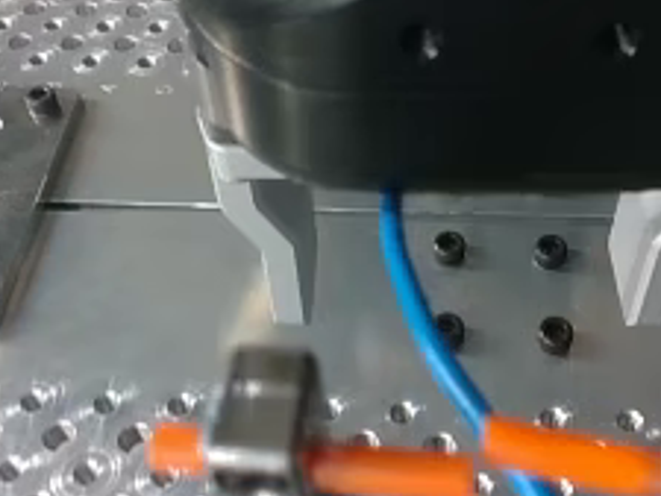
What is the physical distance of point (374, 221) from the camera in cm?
28.0

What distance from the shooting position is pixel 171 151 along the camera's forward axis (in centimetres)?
30.6

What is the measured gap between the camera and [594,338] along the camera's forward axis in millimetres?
247

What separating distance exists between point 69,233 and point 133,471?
0.087m

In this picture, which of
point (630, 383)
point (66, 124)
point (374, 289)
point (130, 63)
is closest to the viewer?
point (630, 383)

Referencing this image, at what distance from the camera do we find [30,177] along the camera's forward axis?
297 millimetres

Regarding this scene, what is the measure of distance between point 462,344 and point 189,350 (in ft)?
0.253

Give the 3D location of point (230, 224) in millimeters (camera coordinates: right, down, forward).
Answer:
(-31, -7, 284)

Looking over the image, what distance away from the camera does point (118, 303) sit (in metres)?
0.268

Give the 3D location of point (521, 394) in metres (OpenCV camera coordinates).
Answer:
(0.052, 0.040, 0.238)

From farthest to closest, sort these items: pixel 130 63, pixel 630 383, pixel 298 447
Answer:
pixel 130 63, pixel 630 383, pixel 298 447

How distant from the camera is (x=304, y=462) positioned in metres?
0.054

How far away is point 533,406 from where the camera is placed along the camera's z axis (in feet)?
0.773

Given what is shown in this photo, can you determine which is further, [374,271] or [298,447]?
[374,271]

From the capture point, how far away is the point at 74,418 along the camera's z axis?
0.246 metres

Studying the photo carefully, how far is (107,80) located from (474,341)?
17.0 centimetres

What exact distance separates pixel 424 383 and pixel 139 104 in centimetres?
15.0

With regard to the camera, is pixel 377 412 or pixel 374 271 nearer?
pixel 377 412

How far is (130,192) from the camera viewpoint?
296 millimetres

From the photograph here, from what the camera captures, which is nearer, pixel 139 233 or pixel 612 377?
pixel 612 377

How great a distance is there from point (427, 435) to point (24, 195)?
0.151 metres

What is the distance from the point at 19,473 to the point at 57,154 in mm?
112

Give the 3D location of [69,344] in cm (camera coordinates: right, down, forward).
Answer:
(-7.4, 2.8, 26.0)
